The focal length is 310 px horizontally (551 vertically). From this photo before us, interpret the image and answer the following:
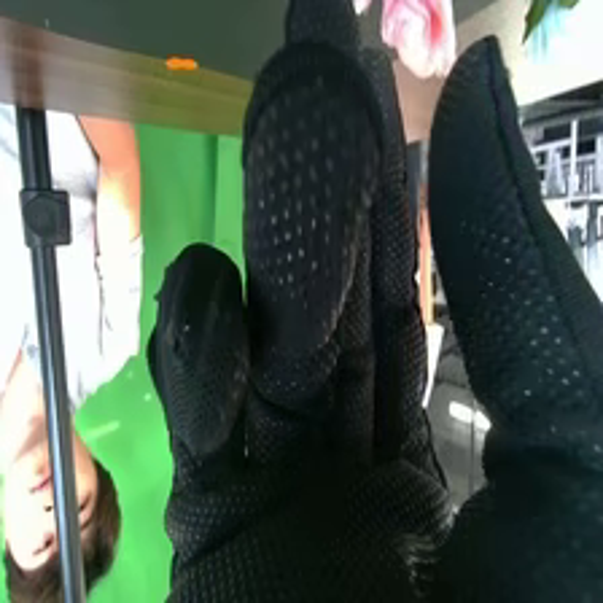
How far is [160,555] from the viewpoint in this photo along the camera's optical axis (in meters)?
1.036

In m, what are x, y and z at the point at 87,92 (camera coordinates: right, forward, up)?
(-0.177, 0.245, 0.094)

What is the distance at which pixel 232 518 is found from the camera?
0.074 meters

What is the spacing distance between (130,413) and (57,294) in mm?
789

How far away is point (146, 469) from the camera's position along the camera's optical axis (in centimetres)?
100.6

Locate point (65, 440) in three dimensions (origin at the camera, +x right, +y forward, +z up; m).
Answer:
(-0.230, 0.290, -0.077)

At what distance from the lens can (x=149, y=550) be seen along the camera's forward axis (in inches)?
39.85

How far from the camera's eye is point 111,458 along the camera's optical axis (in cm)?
93.4

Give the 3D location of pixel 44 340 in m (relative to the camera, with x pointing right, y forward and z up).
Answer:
(-0.237, 0.274, -0.021)

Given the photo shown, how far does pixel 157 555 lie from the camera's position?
1029mm

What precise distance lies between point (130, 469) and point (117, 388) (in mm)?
157

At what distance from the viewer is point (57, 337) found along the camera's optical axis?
281 millimetres

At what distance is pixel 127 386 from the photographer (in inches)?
37.82

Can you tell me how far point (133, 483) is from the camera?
97.8 cm

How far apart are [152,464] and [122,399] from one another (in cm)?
16.2
